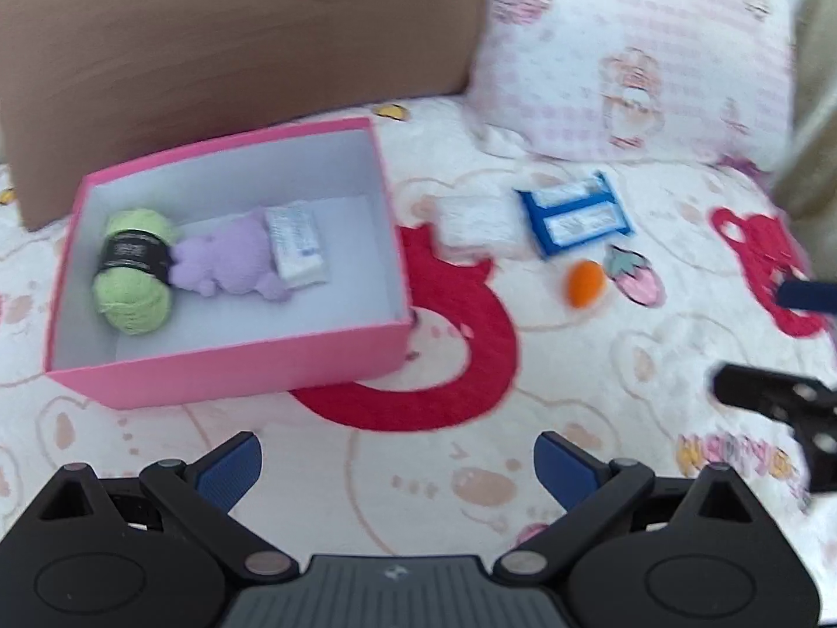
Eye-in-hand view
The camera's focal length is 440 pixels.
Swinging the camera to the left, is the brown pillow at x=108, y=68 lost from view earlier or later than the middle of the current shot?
Later.
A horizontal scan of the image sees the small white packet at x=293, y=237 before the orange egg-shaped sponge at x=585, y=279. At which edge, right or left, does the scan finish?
Right.
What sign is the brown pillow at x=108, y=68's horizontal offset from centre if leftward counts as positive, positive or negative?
Positive.
